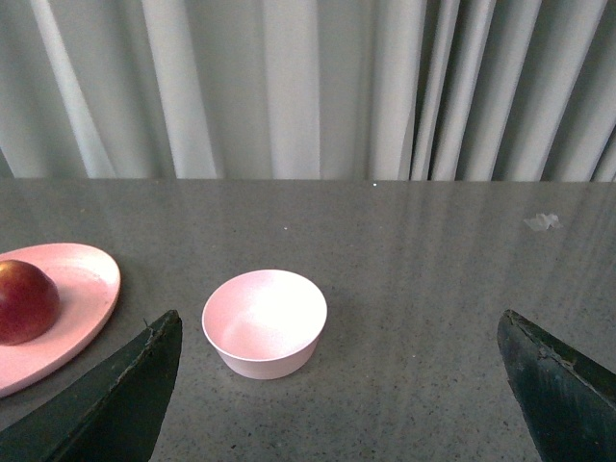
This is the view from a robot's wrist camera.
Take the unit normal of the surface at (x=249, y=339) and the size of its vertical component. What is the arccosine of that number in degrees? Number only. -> 4
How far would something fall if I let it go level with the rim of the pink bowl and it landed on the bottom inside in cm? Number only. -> 4.3
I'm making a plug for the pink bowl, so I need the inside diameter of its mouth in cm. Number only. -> 10.9
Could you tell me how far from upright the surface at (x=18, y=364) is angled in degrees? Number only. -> 88
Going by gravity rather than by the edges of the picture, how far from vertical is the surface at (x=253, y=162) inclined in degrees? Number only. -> 2
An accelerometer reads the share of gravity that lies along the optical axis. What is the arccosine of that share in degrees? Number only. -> 58
